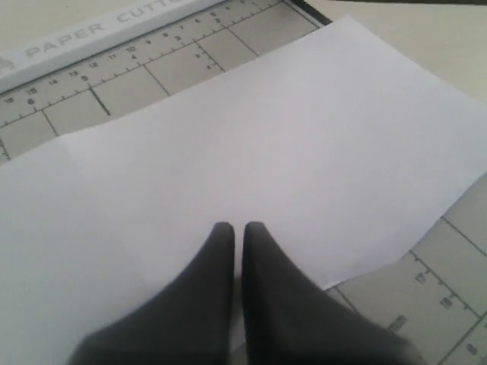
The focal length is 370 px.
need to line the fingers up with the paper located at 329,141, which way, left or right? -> Easy: right.
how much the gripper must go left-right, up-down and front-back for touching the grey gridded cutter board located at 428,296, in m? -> Looks like 0.063 m to the right, 0.015 m down and 0.005 m back.
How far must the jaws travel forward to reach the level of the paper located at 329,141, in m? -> Approx. 0.047 m.
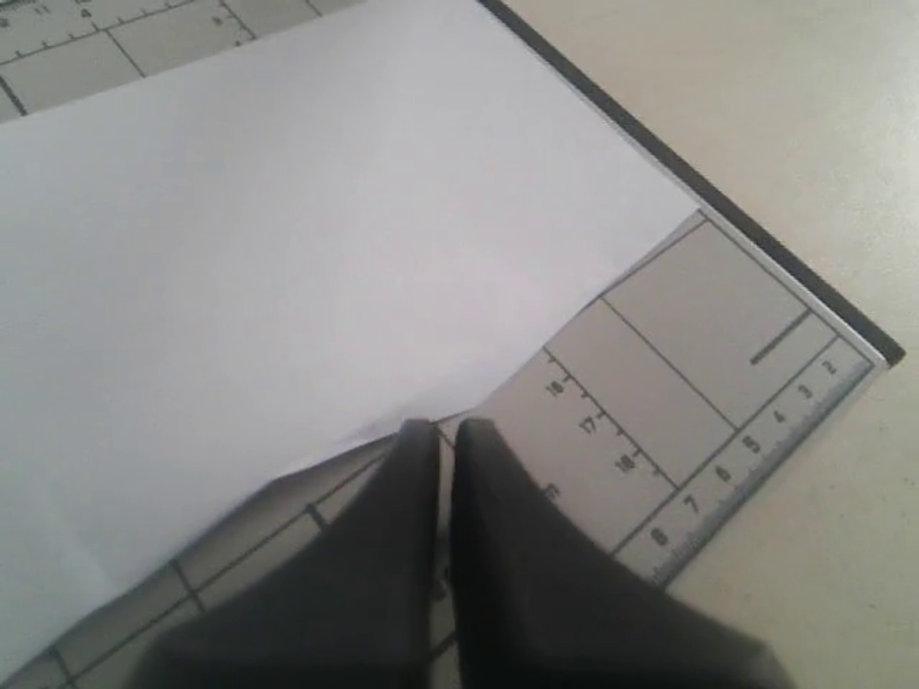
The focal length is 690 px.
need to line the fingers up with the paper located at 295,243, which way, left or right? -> Easy: left.
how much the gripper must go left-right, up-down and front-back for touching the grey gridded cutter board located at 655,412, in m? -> Looks like 0.043 m to the right, 0.000 m up and 0.022 m forward.
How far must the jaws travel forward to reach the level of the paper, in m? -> Approx. 0.042 m.
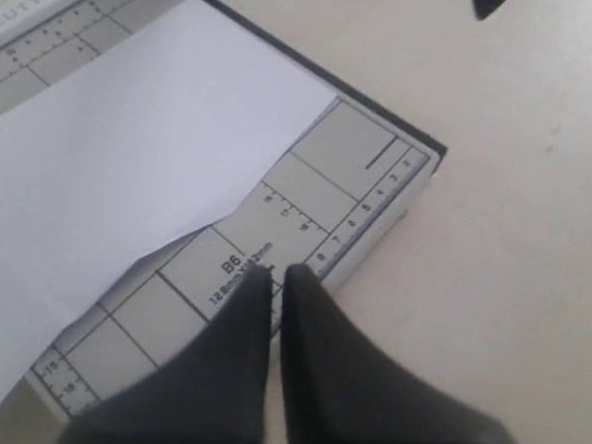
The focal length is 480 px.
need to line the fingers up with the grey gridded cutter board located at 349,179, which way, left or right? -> Easy: right.
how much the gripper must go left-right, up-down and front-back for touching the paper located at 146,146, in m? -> Looks like 0.058 m to the left, 0.011 m up and 0.109 m forward.
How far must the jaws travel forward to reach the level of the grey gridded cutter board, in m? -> Approx. 0.095 m.
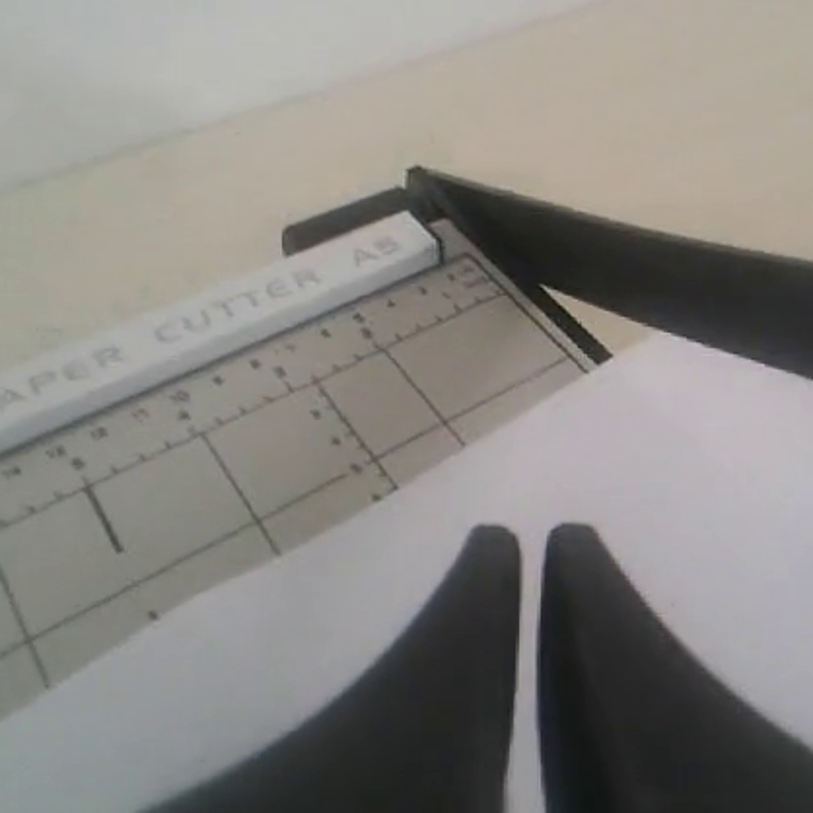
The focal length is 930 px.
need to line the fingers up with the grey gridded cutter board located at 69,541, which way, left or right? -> Easy: left.
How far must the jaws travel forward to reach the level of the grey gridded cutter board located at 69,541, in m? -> Approx. 0.080 m.
